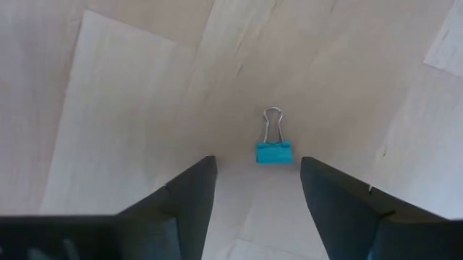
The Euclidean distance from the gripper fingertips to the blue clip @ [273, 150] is 0.5 inches.
